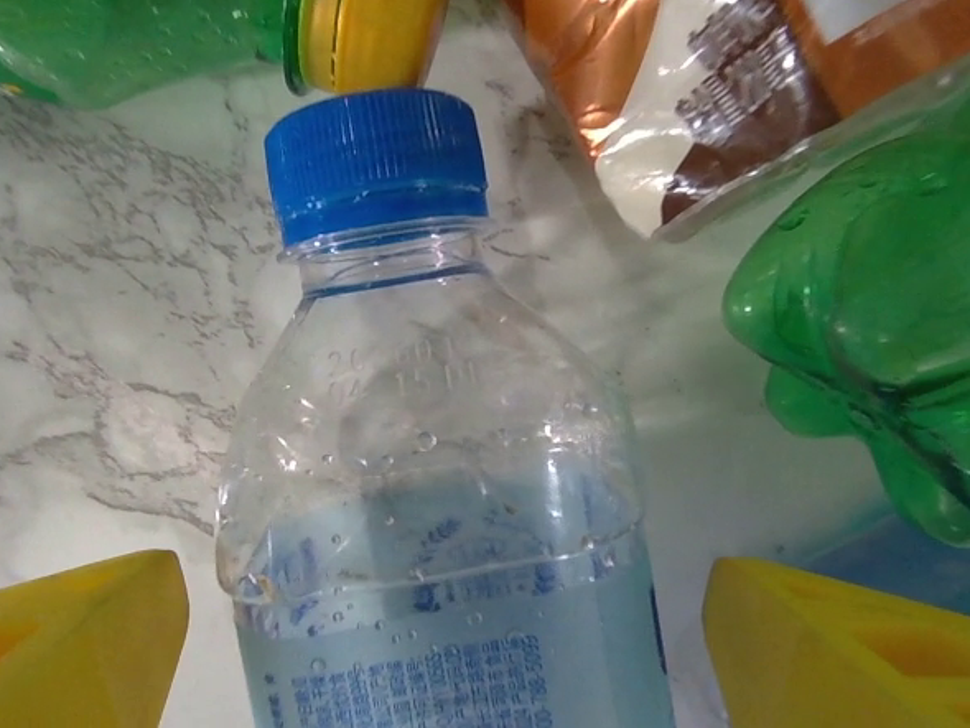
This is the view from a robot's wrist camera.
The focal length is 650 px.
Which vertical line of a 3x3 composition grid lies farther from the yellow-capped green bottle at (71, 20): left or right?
Right
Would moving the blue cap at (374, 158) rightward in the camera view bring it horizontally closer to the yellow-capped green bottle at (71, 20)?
No
